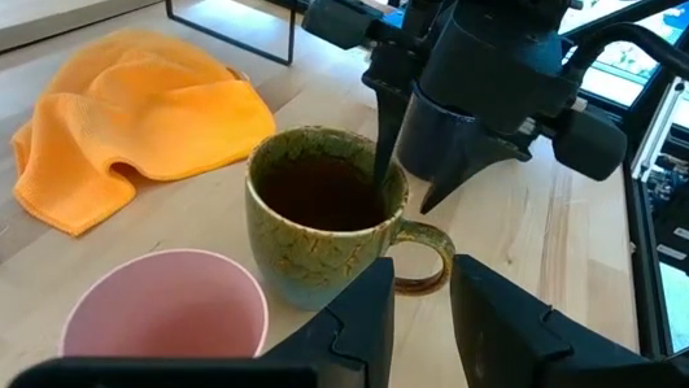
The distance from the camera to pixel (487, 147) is 0.240 meters.
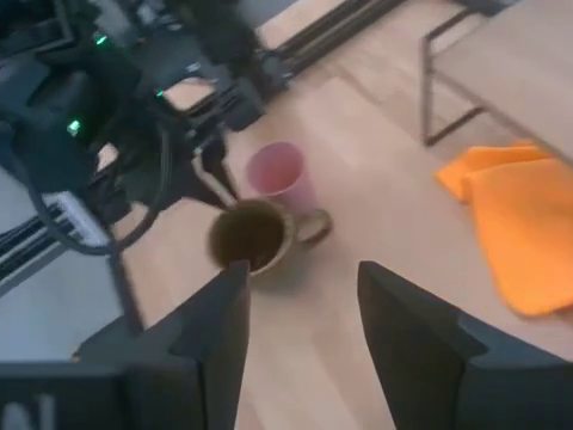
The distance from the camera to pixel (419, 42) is 0.662 meters.
